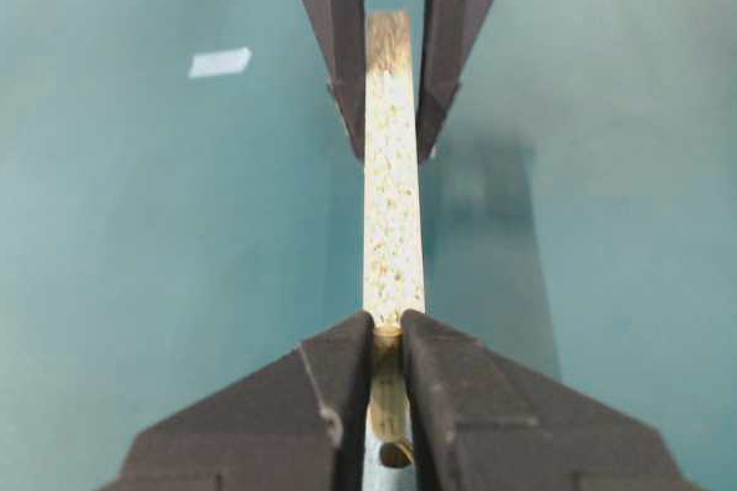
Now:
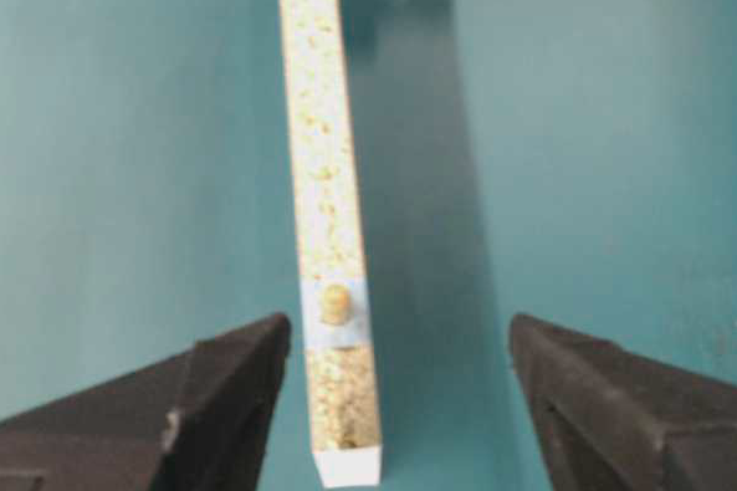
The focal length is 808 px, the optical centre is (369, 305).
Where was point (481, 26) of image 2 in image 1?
[541, 194]
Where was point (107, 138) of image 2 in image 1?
[160, 281]
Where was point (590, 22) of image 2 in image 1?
[653, 191]
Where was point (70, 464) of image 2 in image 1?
on the gripper
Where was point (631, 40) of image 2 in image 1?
[697, 206]
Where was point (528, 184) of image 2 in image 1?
[594, 333]
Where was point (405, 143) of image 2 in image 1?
[462, 293]
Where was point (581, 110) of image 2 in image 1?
[648, 266]
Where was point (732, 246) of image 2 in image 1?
out of view
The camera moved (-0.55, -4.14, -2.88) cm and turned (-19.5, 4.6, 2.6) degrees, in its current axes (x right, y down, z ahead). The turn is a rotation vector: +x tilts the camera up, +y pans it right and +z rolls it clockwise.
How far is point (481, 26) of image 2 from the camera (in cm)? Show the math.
Same point in image 1: (541, 194)
Lens distortion: small
Without the rotation = (541, 194) rotated by (19.5, -4.6, -2.6) degrees = (477, -116)
Disparity in y = -116 − 26 = -142 px
Pixels from centre = -116 − 305 = -421 px
Depth = (focal length × move down − pixels from centre × move ahead) / disparity = (808 × (-4.14) − (-421) × (-2.88)) / (-142) = (-3345.12 − 1212.48) / (-142) = -4557.6 / (-142) = 32.1 cm
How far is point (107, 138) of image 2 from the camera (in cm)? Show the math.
Same point in image 1: (160, 281)
Lens distortion: small
Without the rotation = (160, 281) rotated by (19.5, -4.6, -2.6) degrees = (63, 0)
Disparity in y = 0 − 138 = -138 px
Pixels from centre = 0 − 305 = -305 px
Depth = (focal length × move down − pixels from centre × move ahead) / disparity = (808 × (-4.14) − (-305) × (-2.88)) / (-138) = (-3345.12 − 878.4) / (-138) = -4223.52 / (-138) = 30.6 cm
